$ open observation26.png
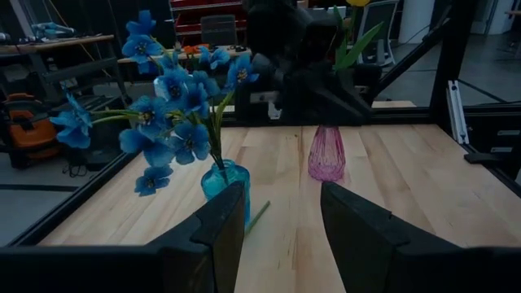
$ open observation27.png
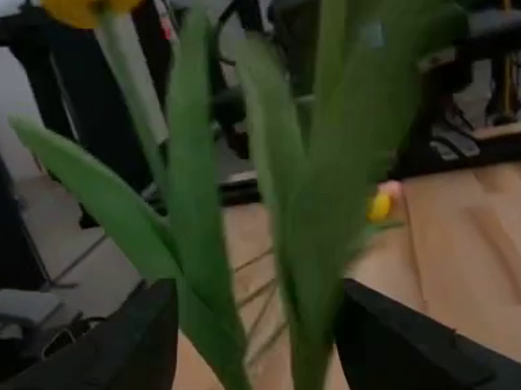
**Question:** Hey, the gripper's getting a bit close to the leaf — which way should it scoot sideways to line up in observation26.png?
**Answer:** right

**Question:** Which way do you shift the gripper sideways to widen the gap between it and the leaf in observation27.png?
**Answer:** right

